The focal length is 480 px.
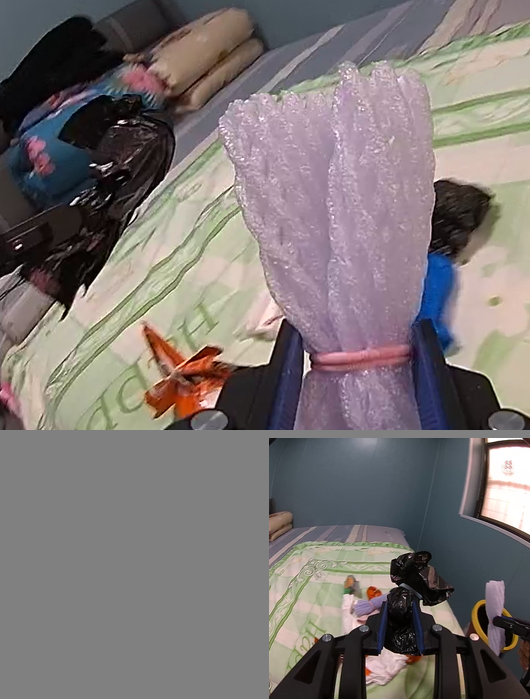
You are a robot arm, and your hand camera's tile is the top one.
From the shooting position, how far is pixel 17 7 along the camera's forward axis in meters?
2.084

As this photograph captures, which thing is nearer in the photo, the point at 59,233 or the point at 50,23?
the point at 59,233

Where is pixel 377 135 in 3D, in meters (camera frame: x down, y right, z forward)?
(-0.018, 0.025, 0.103)

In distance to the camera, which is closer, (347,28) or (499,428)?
(499,428)

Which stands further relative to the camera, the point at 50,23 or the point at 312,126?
the point at 50,23

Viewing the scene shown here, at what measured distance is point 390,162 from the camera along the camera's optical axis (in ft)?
0.335

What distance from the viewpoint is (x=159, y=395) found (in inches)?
16.70

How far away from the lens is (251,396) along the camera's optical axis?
87 millimetres

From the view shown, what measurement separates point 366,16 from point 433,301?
1765mm

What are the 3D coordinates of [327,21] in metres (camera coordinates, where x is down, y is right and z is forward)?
(-0.883, 0.259, 2.024)

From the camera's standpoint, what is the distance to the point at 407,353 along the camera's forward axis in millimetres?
104

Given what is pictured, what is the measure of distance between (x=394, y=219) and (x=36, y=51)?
77.57 inches

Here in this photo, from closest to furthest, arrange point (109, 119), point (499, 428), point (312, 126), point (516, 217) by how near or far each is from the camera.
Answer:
point (499, 428) < point (312, 126) < point (109, 119) < point (516, 217)

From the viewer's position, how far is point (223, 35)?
2.081m

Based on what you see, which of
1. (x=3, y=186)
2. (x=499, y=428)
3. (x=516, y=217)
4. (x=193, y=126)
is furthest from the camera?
(x=3, y=186)

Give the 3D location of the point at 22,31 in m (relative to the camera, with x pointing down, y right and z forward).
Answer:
(-0.924, -1.314, 2.118)

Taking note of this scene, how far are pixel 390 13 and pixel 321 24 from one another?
0.470m

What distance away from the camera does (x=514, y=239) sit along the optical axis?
35.2 centimetres

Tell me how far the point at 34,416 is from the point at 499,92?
2.747ft

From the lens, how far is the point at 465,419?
74 millimetres

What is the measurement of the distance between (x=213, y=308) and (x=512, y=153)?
38.5 cm

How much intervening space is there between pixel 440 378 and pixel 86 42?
6.486ft

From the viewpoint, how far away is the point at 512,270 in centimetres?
32.8
